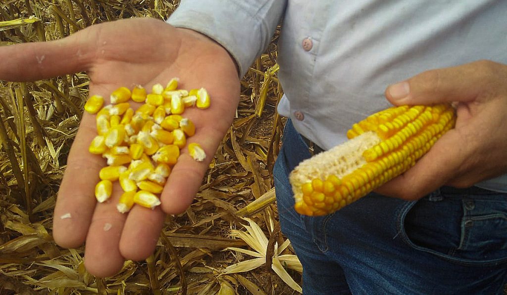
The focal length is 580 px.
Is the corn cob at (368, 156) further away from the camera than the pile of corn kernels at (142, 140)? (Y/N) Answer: N
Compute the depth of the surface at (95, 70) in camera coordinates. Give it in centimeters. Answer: about 48.0 cm
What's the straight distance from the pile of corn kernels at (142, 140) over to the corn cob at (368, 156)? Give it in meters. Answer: about 0.189 m
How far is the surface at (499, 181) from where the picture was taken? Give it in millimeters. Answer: about 447 mm
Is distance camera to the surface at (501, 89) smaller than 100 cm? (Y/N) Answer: Y
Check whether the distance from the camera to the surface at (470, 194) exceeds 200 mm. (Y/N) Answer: Y
